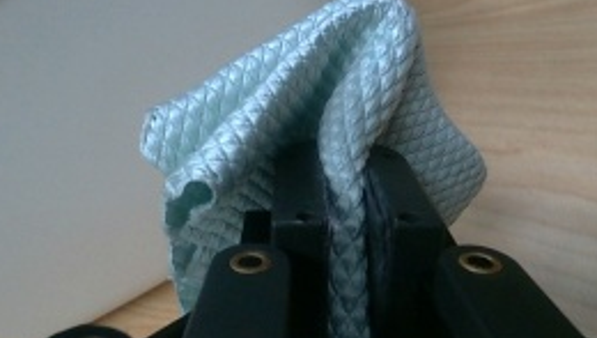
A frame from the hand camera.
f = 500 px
1. Depth of point column 102, row 288 minus depth of point column 260, row 93 (mm)? Leave out the unit.
141
2. Give me the range from the camera to point column 338, row 65. In mm, please. Leave out the unit.
100
3. What depth does the camera see the cloth at column 352, row 70 at (mm)? Leave out the unit.
100
4. Could you estimate how far point column 157, row 74 is from the camera (mm)? Leave out the unit.
168
5. I'd like to know the distance between the cloth at column 352, row 70 and point column 338, row 65. In mm, please. Leave out the unit.
3
6. Tell me how far into the scene point column 526, row 180 sits, measured from the camera. In mm, please. Leave out the unit.
187
7. What's the length of the vector from point column 51, row 171 to point column 526, row 180 (mm)? Leave out the unit.
176
